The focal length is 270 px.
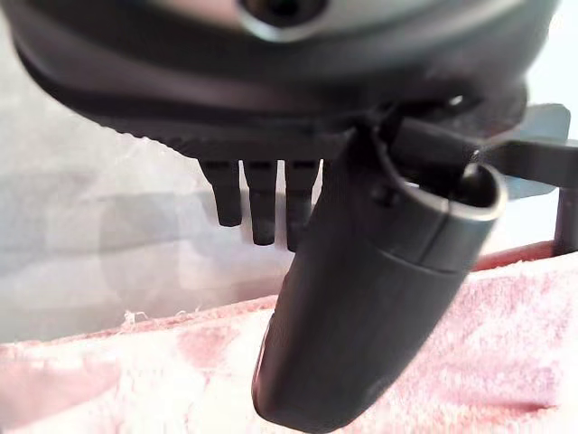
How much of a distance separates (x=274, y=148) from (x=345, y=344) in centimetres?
5.4

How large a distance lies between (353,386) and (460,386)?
15.0 centimetres

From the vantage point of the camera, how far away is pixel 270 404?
3.12 inches

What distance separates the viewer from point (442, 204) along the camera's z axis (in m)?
0.046

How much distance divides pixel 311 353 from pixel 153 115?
6.6 cm

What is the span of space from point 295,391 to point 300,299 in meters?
0.027

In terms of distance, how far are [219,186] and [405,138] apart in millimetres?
109

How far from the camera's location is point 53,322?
16.1 centimetres

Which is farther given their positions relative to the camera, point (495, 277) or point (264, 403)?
point (495, 277)

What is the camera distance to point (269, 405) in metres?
0.080

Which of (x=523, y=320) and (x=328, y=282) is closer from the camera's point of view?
(x=328, y=282)

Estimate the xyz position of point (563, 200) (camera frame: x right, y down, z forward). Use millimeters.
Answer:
(139, -13, 138)

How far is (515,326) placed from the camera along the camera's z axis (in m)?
0.155

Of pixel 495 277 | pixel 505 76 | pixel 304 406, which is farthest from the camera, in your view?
pixel 495 277

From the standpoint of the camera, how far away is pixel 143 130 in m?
0.065

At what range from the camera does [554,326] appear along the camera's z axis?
0.152m

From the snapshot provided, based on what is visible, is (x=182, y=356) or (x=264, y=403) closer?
(x=264, y=403)

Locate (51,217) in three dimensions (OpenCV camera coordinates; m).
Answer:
(-0.136, -0.005, 0.154)

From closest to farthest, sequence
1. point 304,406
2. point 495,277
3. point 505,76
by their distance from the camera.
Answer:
point 505,76, point 304,406, point 495,277

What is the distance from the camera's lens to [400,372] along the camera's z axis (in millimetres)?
66

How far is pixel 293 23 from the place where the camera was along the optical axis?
0.130 ft

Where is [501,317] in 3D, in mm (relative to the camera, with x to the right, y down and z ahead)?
(119, 51, 153)

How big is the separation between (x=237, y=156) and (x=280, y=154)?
0.046ft
